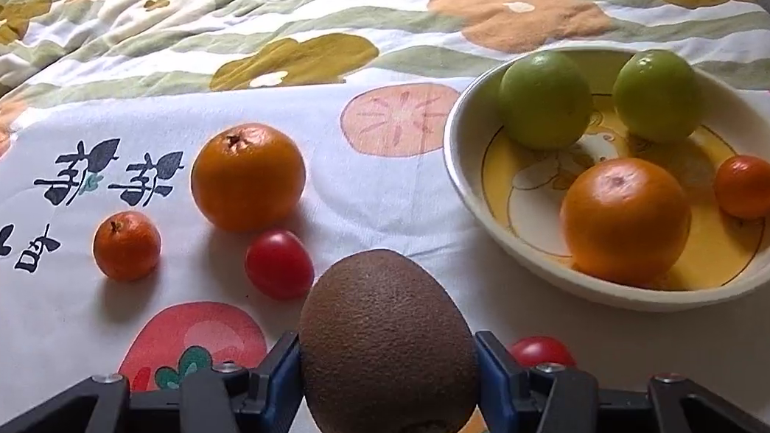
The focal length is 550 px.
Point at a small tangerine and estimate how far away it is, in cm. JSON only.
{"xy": [745, 187], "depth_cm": 23.3}
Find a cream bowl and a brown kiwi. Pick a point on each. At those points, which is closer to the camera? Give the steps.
Cream bowl: at (465, 172), depth ≈ 26.6 cm
Brown kiwi: at (387, 349), depth ≈ 11.7 cm
Compare the depths: 11.7 < 26.6
Closer: brown kiwi
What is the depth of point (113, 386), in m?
0.084
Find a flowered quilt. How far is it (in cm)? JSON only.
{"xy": [303, 3], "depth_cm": 93.5}
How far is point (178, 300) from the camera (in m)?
0.264
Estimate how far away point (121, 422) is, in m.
0.076
